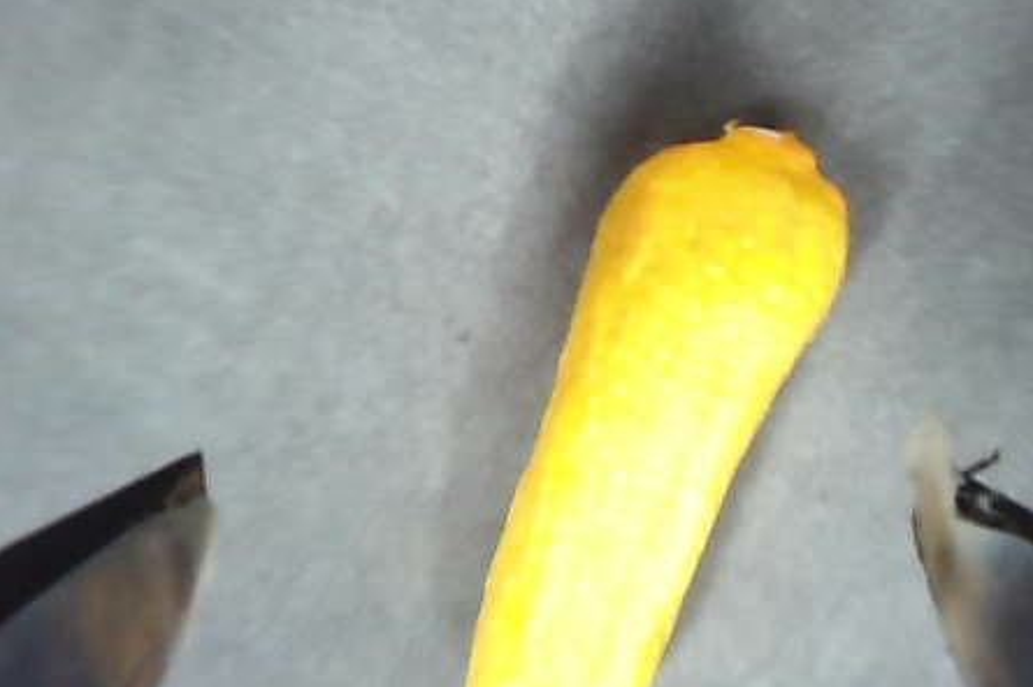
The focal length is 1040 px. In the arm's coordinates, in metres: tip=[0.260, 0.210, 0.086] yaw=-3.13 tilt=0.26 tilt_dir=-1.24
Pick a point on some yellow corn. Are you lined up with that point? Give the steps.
Yellow corn: pixel (720, 244)
Spot straight below the gripper: (589, 408)
Error right in the image ≈ 0.021 m
Error up in the image ≈ 0.028 m
Image right, in the arm's axes = (cos(yaw), sin(yaw)) = (cos(-3.13), sin(-3.13)) = (-1.000, -0.012)
Image up, in the arm's axes = (-sin(yaw), cos(yaw)) = (0.012, -1.000)
Move = error right × image right + error up × image up = 0.021 × (-1.000, -0.012) + 0.028 × (0.012, -1.000) = (-0.021, -0.028) m
Goal = tip + move = (0.260, 0.210) + (-0.021, -0.028) = (0.239, 0.182) m
Length of the move = √((-0.021)² + (-0.028)²) = 0.035 m
Lined up (within 0.02 m)? 0.035 ≥ 0.02, so no
